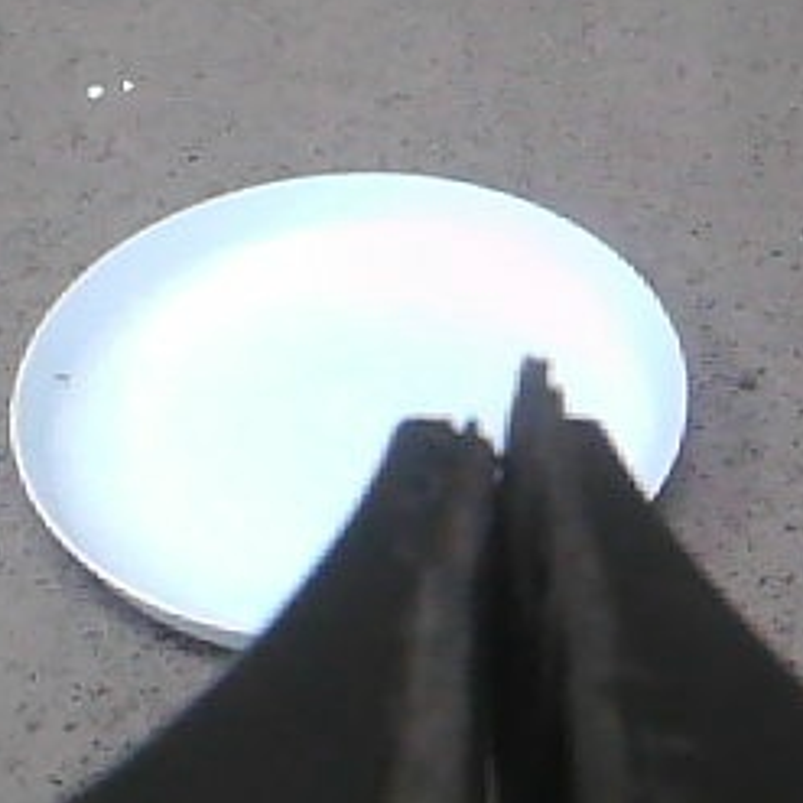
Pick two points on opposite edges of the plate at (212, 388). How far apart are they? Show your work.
Actual size ≈ 18.2 cm
Opposite edges: (30, 491), (640, 273)
Size in the image = √((640 - 30)² + (491 - 273)²) = 648 px
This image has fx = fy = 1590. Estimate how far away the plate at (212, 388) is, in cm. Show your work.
Distance from the camera = focal length × actual size / size in the image = 1590 × 18.2 / 648 = 44.7 cm
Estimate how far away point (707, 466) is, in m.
0.443
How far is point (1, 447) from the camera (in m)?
0.444
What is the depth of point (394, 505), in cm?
10.4
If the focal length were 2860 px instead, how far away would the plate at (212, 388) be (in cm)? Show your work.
Distance from the camera = focal length × actual size / size in the image = 2860 × 18.2 / 648 = 80.3 cm
